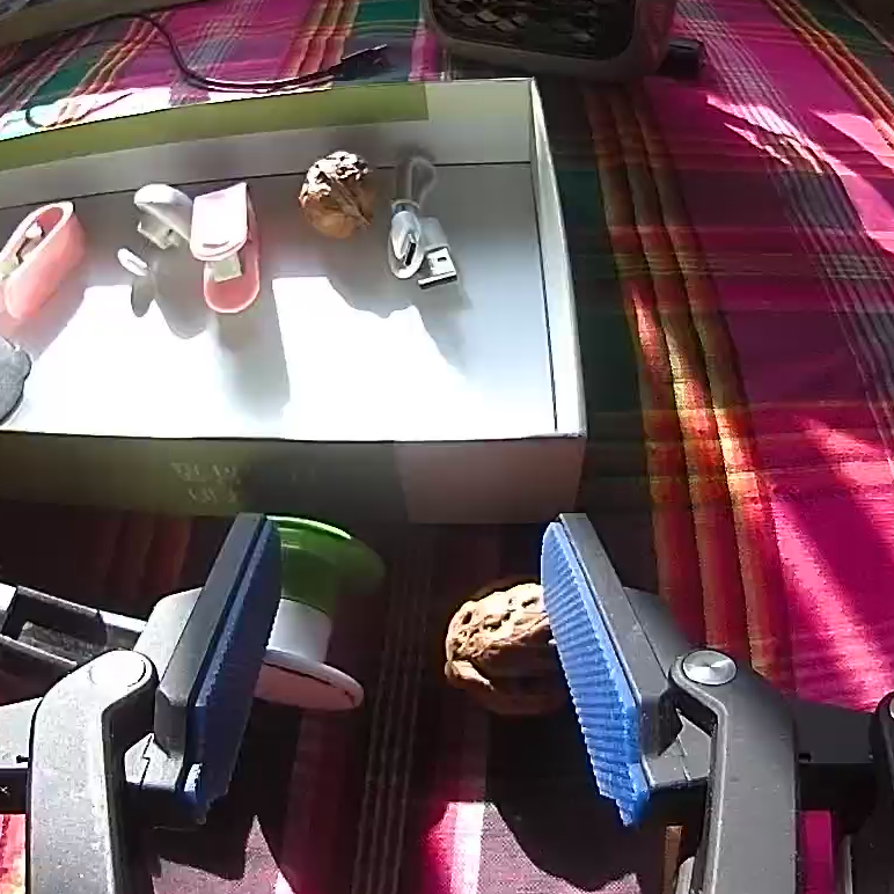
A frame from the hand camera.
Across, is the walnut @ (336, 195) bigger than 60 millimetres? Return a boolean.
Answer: false
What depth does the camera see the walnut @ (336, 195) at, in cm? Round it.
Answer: 22 centimetres
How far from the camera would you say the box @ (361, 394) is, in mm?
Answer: 189 millimetres
